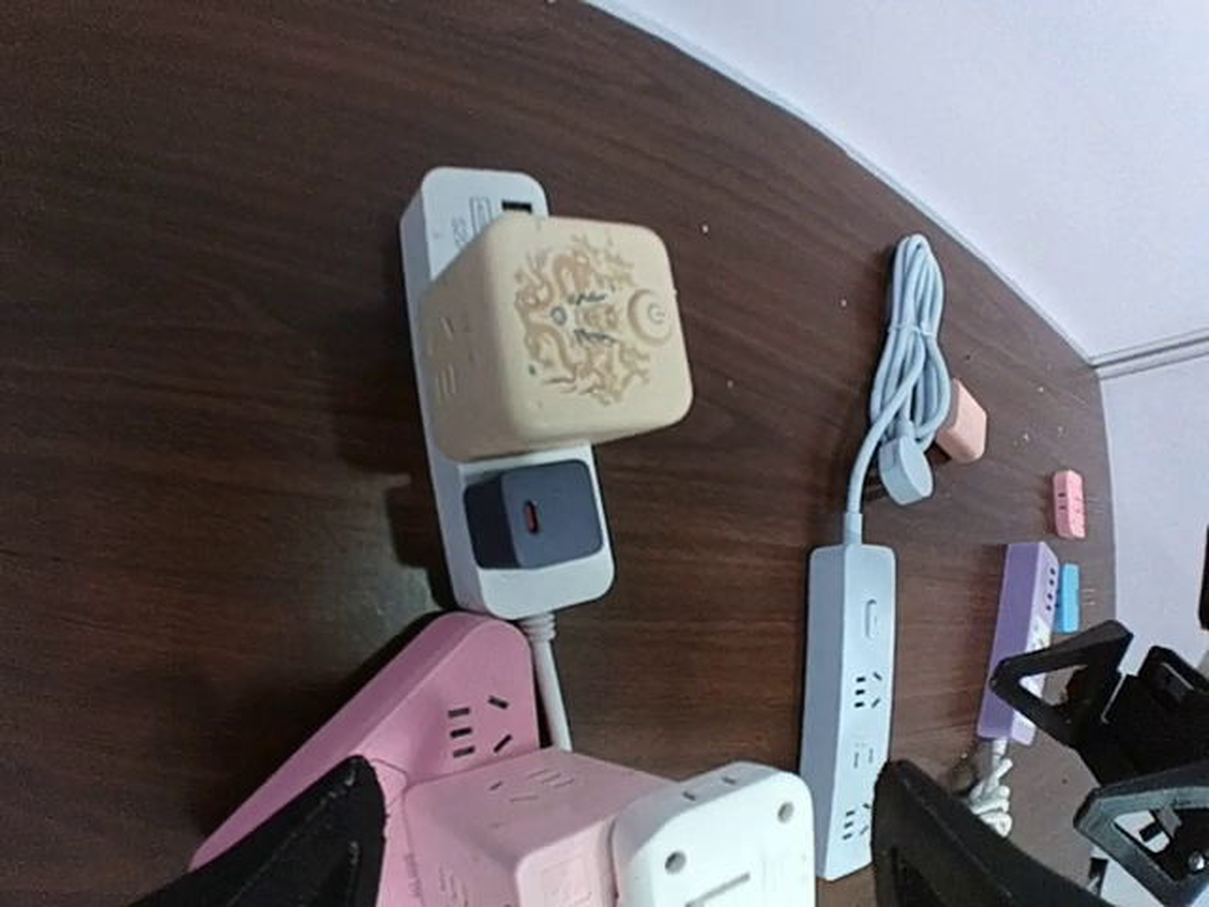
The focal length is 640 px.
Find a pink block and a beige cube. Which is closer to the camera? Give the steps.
Pink block: at (1068, 482), depth: about 52.1 cm
Beige cube: at (552, 320), depth: about 14.8 cm
Comparison: 14.8 < 52.1
Closer: beige cube
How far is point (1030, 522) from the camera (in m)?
0.486
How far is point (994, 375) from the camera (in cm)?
48.0
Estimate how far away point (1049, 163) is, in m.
0.399
